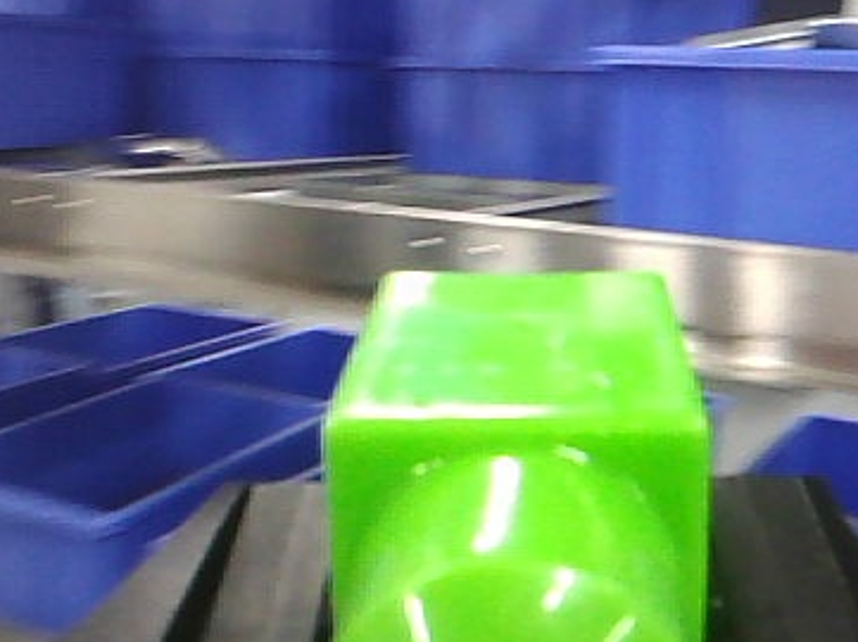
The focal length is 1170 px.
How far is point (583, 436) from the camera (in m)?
0.090
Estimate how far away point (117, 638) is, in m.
0.090
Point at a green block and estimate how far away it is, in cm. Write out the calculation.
Location: (509, 393)
Opposite edges: (332, 555), (708, 562)
Size in the image = √((708 − 332)² + (562 − 555)²) = 376 px
True size ≈ 2.9 cm
Depth = focal length × true size / size in the image = 1170 × 2.9 / 376 = 9.0 cm
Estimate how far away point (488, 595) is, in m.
0.081
